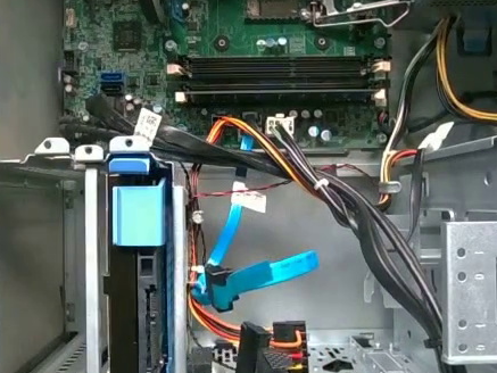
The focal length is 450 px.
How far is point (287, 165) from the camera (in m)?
0.28
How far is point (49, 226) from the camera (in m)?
0.32
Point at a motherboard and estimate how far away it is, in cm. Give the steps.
Location: (191, 25)
Opposite edges: (65, 34), (388, 34)
Size in pixels = 388 - 65 = 323 px
True size: about 24.3 cm
Depth = focal length * true size / size in pixels = 450 * 24.3 / 323 = 33.9 cm
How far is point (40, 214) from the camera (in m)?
0.30
